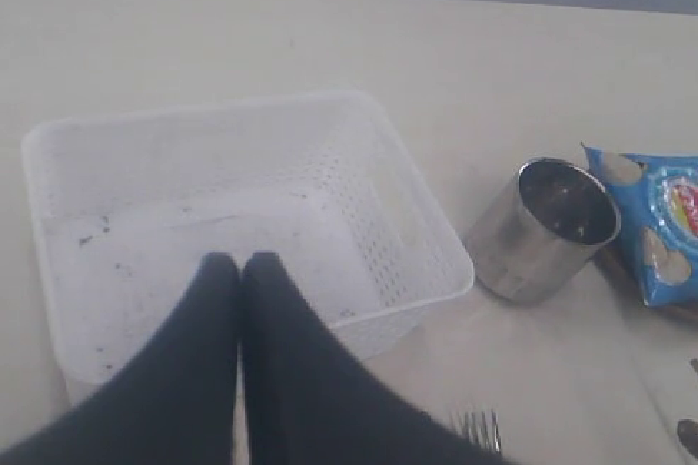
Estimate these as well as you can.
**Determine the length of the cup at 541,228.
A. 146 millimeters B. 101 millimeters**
B

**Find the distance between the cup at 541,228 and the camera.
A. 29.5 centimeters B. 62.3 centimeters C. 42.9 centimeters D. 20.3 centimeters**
C

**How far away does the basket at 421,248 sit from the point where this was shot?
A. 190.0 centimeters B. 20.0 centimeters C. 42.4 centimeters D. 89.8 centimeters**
C

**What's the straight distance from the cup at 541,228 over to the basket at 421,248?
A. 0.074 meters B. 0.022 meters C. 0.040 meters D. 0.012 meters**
A

